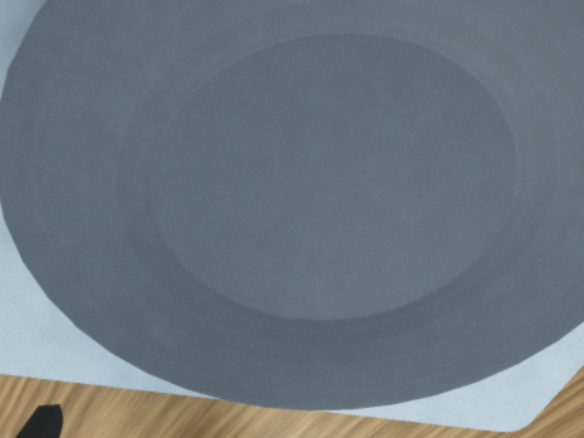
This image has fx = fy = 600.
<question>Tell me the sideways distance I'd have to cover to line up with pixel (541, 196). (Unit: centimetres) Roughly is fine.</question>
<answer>8 to the right</answer>
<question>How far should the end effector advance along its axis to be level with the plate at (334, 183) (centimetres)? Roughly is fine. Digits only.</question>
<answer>9</answer>
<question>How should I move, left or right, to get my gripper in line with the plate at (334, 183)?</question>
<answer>right</answer>
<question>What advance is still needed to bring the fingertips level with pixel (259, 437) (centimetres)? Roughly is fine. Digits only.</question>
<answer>13</answer>
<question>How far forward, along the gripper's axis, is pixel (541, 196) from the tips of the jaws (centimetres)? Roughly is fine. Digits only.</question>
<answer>9</answer>
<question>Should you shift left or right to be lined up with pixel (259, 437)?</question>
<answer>left</answer>
